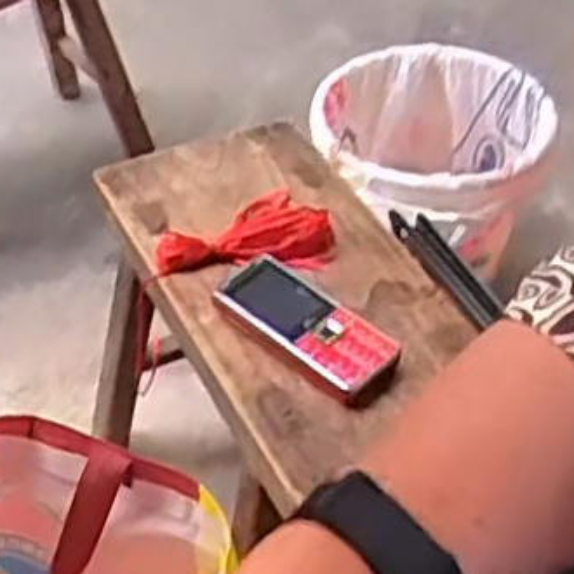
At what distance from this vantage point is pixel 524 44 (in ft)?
4.531

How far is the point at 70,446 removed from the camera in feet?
2.268

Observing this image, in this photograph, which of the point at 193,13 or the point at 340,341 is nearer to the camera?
the point at 340,341

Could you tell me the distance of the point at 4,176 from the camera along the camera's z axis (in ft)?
4.054

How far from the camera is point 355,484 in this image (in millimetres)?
336

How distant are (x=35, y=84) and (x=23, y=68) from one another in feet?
0.087

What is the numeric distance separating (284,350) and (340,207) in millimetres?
151

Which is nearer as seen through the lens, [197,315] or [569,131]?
[197,315]

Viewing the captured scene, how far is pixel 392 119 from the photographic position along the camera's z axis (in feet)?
3.625

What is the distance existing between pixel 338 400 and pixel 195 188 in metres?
0.212

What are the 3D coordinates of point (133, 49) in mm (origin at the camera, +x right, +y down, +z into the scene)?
(-206, -319, 1441)

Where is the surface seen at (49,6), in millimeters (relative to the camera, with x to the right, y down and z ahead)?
(-264, -312, 1186)

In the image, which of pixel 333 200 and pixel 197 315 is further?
pixel 333 200

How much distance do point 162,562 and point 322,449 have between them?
21.2 centimetres

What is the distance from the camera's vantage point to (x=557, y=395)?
14.51 inches

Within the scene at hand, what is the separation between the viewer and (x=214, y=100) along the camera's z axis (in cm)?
150.5

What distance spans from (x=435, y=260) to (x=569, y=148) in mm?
634

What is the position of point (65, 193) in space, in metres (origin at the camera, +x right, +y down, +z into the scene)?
(-0.256, -0.108, 1.243)

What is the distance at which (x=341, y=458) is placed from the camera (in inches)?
25.90

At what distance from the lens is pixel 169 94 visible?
150.1cm

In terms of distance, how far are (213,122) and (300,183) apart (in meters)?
0.728

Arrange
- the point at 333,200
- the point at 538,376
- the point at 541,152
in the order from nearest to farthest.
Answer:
the point at 538,376
the point at 333,200
the point at 541,152

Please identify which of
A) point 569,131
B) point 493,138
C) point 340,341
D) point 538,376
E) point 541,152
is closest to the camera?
point 538,376
